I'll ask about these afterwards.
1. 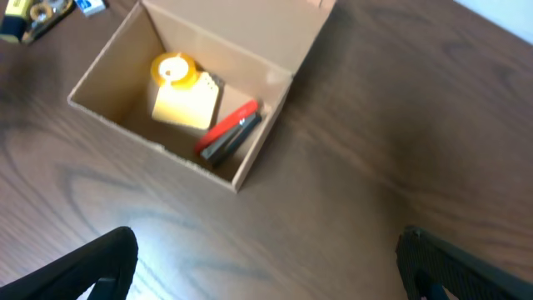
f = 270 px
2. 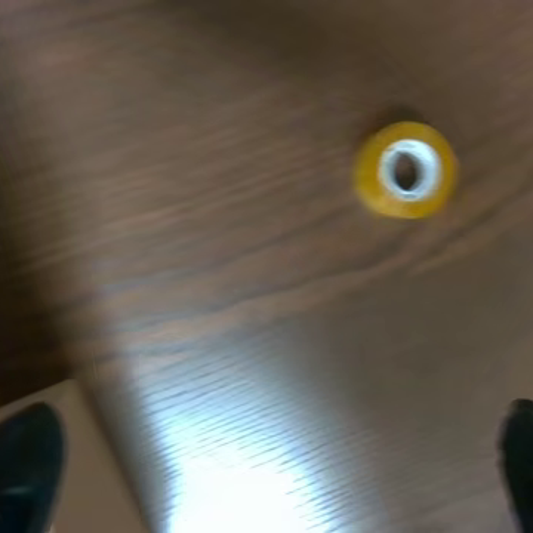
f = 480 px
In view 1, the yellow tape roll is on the left.
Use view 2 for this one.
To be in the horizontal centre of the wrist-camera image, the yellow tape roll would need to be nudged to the left.
